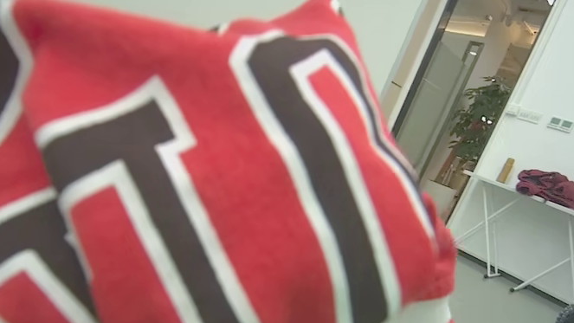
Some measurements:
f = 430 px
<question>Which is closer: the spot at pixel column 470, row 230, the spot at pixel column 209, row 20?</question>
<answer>The spot at pixel column 209, row 20</answer>
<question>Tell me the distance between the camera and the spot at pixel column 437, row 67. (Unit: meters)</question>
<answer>4.53m</answer>
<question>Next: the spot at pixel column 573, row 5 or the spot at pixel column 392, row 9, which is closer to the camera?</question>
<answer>The spot at pixel column 392, row 9</answer>
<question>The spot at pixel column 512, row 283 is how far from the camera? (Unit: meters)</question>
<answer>3.49m</answer>
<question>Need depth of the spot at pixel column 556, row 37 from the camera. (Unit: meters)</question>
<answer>3.75m</answer>
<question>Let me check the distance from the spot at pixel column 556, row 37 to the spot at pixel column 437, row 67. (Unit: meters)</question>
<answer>1.02m</answer>
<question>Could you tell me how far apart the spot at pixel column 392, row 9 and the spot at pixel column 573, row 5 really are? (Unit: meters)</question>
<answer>3.39m</answer>
